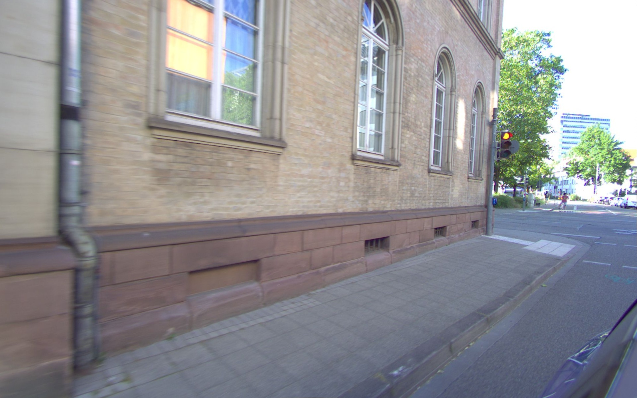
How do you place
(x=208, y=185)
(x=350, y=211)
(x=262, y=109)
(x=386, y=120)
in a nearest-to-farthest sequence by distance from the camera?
1. (x=208, y=185)
2. (x=262, y=109)
3. (x=350, y=211)
4. (x=386, y=120)

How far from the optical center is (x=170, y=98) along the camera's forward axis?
3.27m

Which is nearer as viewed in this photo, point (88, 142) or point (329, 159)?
point (88, 142)

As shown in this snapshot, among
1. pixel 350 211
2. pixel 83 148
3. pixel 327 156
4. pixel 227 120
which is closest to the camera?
pixel 83 148

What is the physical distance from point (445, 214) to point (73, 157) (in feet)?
24.4

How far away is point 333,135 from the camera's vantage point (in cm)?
462

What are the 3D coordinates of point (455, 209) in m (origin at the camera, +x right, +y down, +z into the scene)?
(3.65, 0.35, 8.53)

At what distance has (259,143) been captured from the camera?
142 inches

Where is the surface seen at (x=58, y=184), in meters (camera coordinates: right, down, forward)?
(-1.74, -0.07, 2.24)

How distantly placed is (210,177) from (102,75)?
116 cm

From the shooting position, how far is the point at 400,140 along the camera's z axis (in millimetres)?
6132

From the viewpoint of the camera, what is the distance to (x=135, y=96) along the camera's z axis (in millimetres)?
2639

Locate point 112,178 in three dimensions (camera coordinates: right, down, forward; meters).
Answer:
(-1.56, -0.12, 2.54)

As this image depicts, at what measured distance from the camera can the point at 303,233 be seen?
13.4 feet

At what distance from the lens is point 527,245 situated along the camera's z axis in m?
9.08

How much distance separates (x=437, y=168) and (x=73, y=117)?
678 centimetres

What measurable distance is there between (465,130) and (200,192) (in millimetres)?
8125

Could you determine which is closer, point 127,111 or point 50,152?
point 50,152

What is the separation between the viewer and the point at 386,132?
6125 millimetres

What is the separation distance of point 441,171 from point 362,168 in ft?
10.9

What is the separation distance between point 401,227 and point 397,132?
5.59 ft

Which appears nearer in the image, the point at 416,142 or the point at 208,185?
the point at 208,185

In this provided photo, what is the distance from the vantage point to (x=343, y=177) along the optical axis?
4837mm
